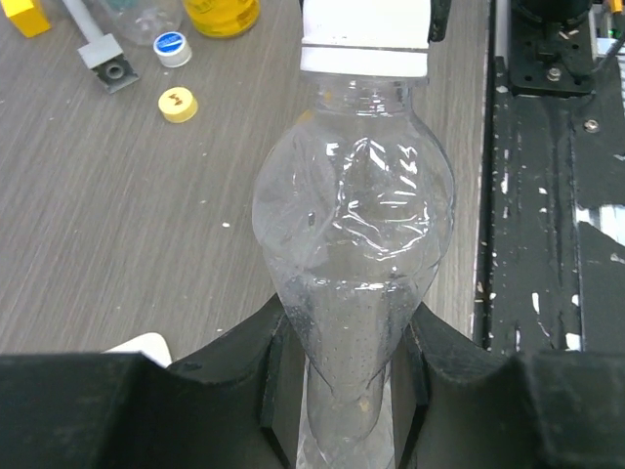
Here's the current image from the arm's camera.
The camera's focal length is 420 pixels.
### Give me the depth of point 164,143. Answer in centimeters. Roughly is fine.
37 cm

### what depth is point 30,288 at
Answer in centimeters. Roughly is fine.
33 cm

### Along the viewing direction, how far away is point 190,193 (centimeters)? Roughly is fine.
35 cm

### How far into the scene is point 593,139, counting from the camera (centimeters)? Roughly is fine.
32 cm

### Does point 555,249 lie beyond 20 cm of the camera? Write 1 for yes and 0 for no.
1

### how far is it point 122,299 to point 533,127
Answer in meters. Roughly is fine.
0.35 m

